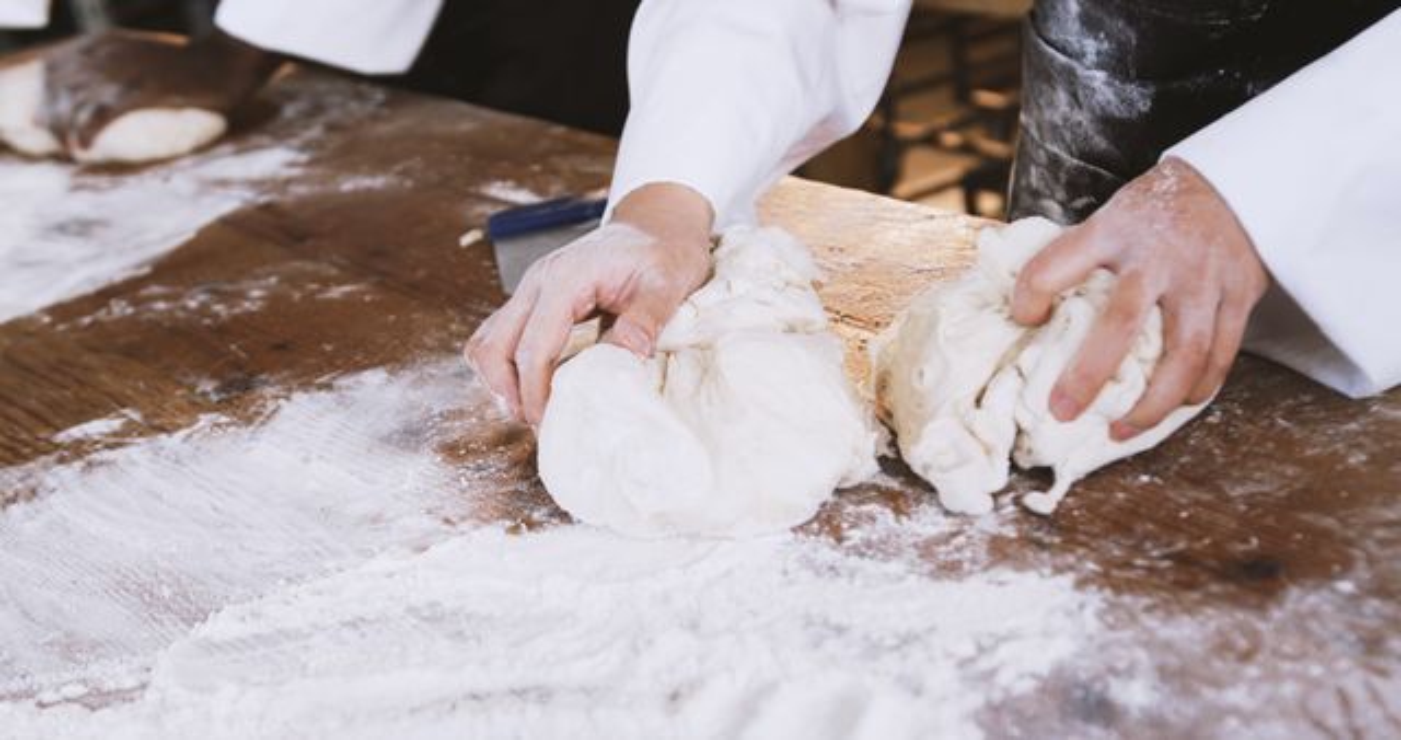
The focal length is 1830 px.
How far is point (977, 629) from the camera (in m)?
0.897
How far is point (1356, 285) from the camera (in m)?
1.000
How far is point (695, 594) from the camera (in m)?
0.945
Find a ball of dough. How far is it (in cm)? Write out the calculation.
Pixel: (714, 410)
Edges: (557, 502), (837, 340)
Size in pixels = sqrt((837 - 557)^2 + (502 - 340)^2) = 323 px
True size ≈ 17.5 cm
Distance = focal length * true size / size in pixels = 1830 * 17.5 / 323 = 99.1 cm
